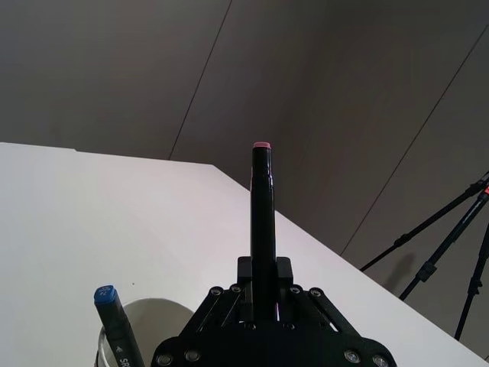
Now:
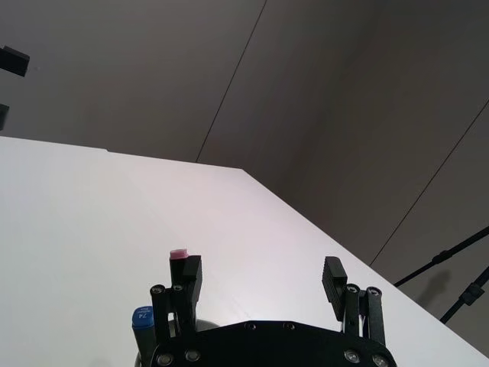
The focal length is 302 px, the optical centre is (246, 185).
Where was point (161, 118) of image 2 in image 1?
[129, 116]
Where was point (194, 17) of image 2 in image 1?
[158, 16]
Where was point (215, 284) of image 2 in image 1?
[184, 272]
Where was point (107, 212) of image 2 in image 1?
[77, 209]
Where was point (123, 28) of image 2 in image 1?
[85, 26]
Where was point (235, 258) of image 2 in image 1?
[204, 247]
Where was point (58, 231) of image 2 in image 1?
[28, 229]
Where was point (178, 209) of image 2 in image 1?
[148, 204]
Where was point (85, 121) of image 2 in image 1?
[49, 122]
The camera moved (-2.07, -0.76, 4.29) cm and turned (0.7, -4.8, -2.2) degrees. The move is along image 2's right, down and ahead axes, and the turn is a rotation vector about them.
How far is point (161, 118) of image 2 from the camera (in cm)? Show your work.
Same point in image 1: (129, 116)
Lens distortion: small
Without the rotation = (129, 116) rotated by (-0.7, 4.8, 2.2) degrees = (160, 118)
Parallax in x = 160 - 161 = -1 px, too small to triangulate
Depth ≈ 158.3 cm
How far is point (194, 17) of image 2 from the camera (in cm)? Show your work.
Same point in image 1: (158, 16)
Lens distortion: small
Without the rotation = (158, 16) rotated by (-0.7, 4.8, 2.2) degrees = (192, 21)
Parallax in y = 21 - 17 = 4 px, too small to triangulate
Depth ≈ 142.6 cm
